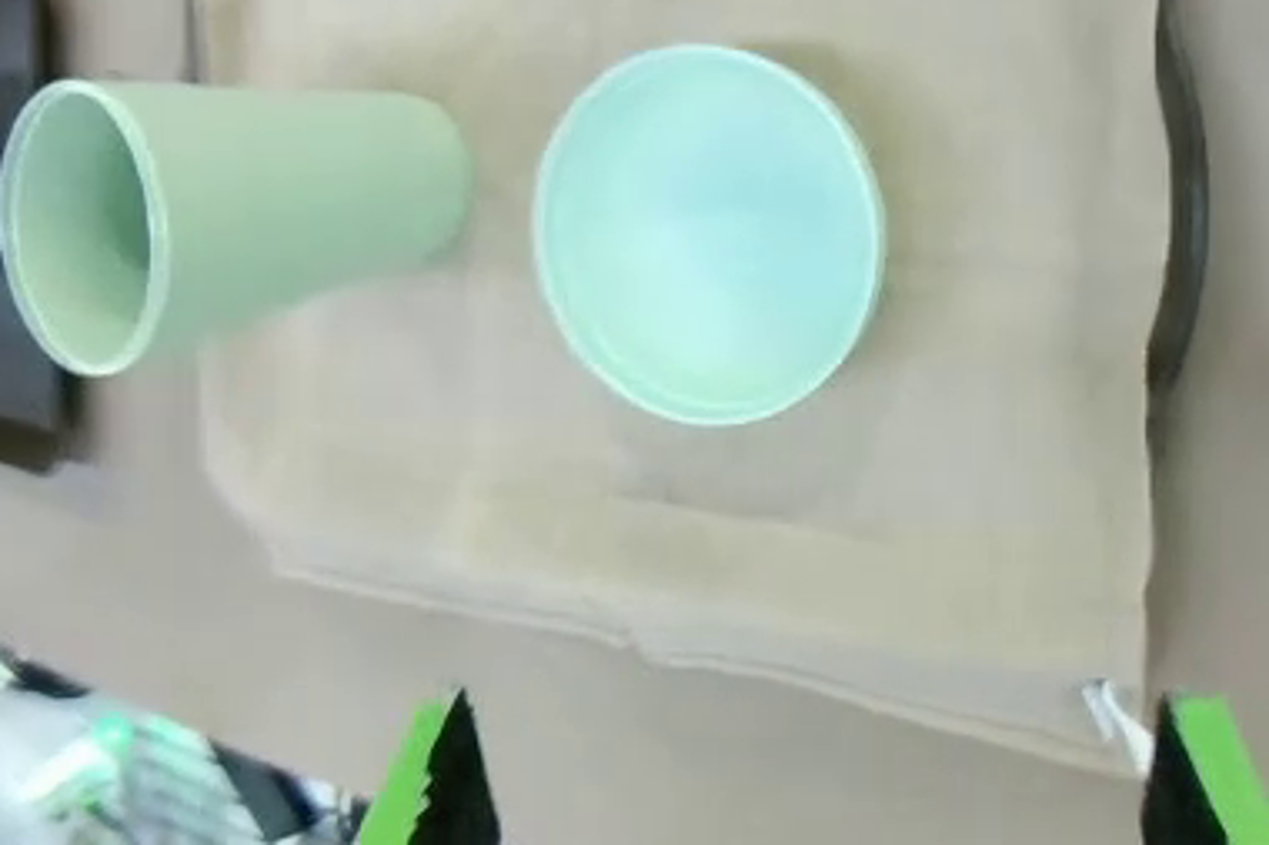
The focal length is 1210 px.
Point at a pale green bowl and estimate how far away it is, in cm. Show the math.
Position in the image: (709, 212)
Endpoints: (709, 48), (709, 425)
Span in the image = 425 − 48 = 377 px
Actual span ≈ 11.5 cm
Distance = focal length × actual span / span in the image = 1210 × 11.5 / 377 = 36.9 cm
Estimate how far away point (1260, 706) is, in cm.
38.2
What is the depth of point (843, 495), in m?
0.408
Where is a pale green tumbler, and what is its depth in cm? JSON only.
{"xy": [168, 212], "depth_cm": 29.6}
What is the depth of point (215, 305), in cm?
32.5
